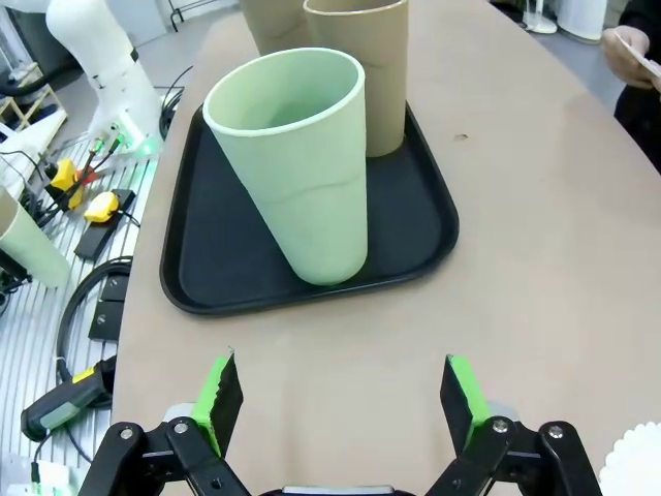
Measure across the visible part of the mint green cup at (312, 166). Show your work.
Actual span ~ 7.3 cm
Opposite edges: (233, 169), (365, 165)
Span in pixels = sqrt((365 - 233)**2 + (169 - 165)**2) = 132 px
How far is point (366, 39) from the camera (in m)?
0.252
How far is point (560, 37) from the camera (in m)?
2.135
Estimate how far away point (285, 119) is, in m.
0.238
